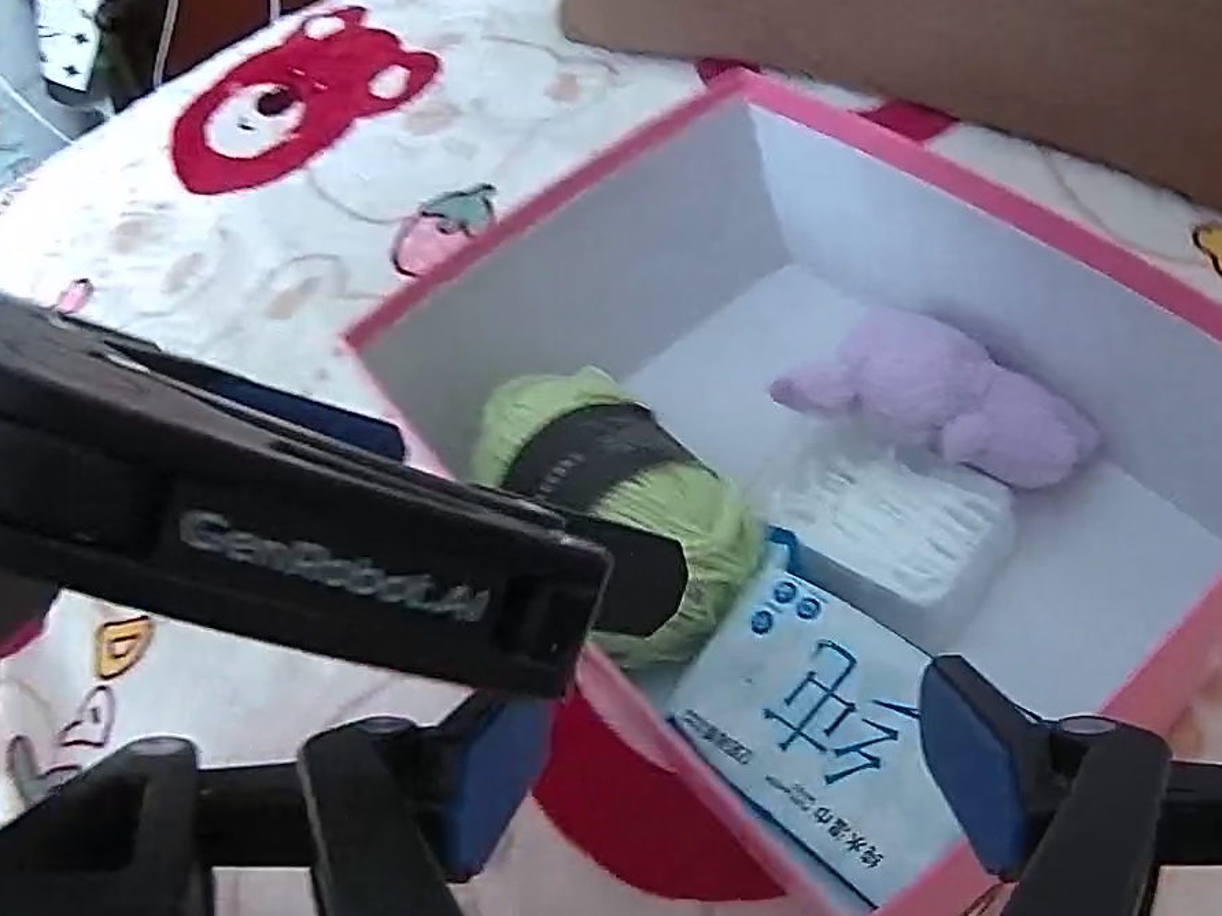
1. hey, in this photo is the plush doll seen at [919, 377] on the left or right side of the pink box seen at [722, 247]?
Right
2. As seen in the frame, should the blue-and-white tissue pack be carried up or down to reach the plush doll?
Up
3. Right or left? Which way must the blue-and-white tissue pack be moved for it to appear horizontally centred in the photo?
Left
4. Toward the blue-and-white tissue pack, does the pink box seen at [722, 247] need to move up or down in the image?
Down
